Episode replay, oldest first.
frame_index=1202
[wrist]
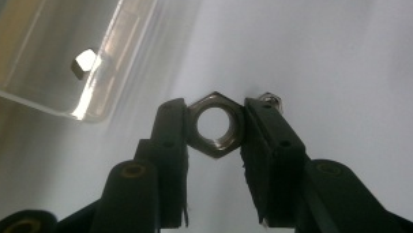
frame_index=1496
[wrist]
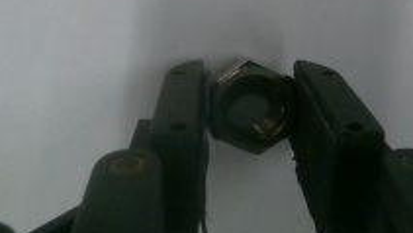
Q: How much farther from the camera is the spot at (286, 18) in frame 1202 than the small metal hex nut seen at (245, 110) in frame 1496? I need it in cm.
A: 16.0cm
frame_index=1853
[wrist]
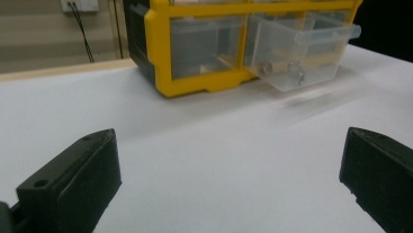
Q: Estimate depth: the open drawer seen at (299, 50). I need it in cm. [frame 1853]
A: 29.9cm
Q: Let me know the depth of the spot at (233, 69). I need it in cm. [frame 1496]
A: 9.8cm
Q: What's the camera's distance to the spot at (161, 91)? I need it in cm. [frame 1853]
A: 32.3cm
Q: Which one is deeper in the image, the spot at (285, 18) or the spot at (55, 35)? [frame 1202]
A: the spot at (285, 18)
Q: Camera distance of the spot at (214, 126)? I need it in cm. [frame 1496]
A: 9.0cm
